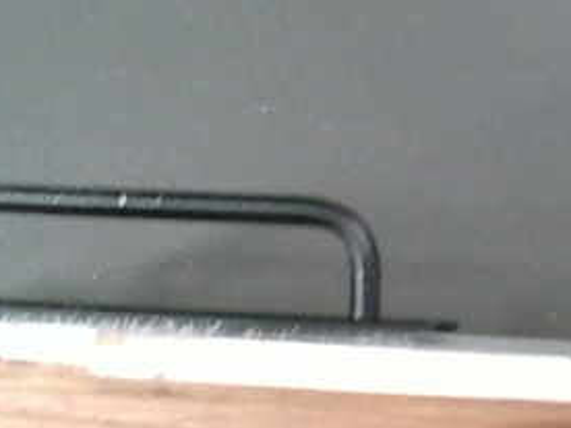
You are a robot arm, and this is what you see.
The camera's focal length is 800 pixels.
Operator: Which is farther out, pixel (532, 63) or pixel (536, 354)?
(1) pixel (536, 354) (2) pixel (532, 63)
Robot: 2
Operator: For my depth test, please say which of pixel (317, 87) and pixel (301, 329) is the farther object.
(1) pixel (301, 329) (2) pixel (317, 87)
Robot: 2
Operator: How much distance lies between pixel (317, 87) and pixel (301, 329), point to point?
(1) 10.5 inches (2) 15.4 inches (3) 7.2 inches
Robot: 3
